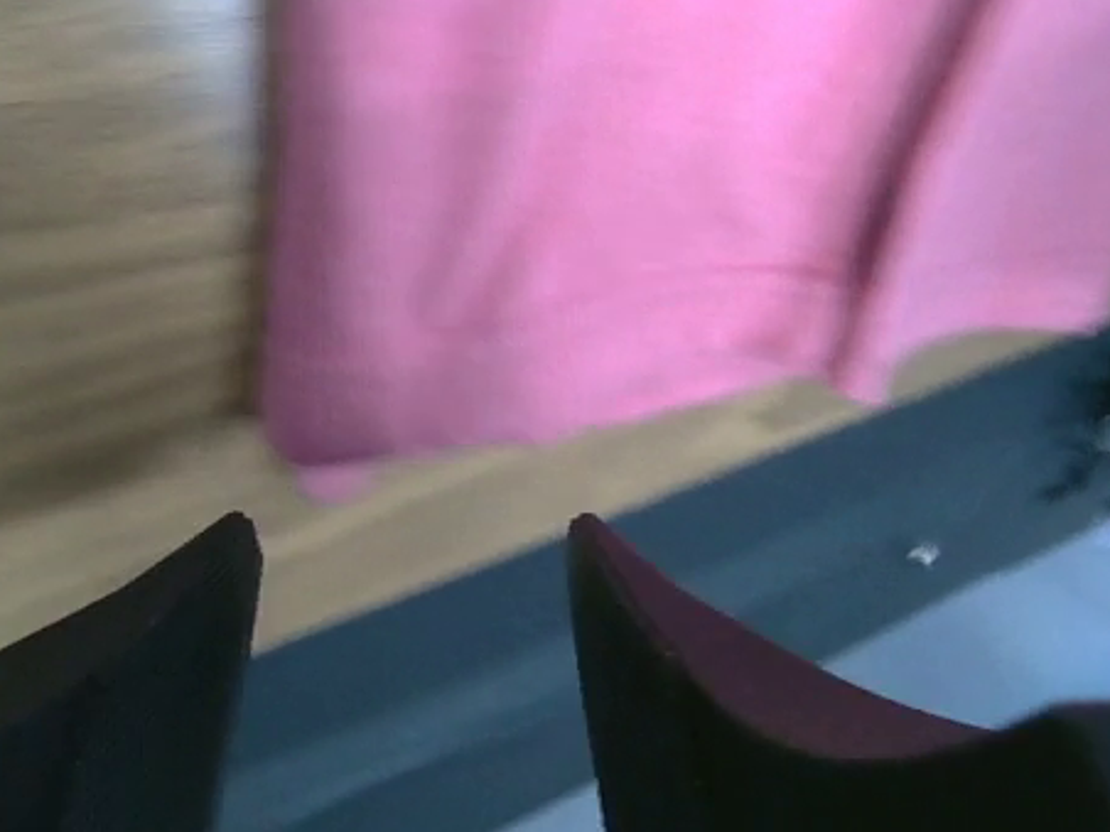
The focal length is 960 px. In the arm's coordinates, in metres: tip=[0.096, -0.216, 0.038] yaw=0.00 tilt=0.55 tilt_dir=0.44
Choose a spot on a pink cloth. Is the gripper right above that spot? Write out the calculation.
Pink cloth: pixel (676, 111)
Going straight down, the gripper lands at: (337, 427)
Error right in the picture ≈ 0.071 m
Error up in the picture ≈ 0.043 m
Picture right, in the arm's axes = (cos(yaw), sin(yaw)) = (cos(0.00), sin(0.00)) = (1.000, 0.000)
Picture up, in the arm's axes = (-sin(yaw), cos(yaw)) = (0.000, 1.000)
Move = error right × picture right + error up × picture up = 0.071 × (1.000, 0.000) + 0.043 × (0.000, 1.000) = (0.071, 0.043) m
New position = tip + move = (0.096, -0.216) + (0.071, 0.043) = (0.167, -0.173) m
Distance to move = √(0.071² + 0.043²) = 0.083 m
Lined up (within 0.02 m)? 0.083 ≥ 0.02, so no
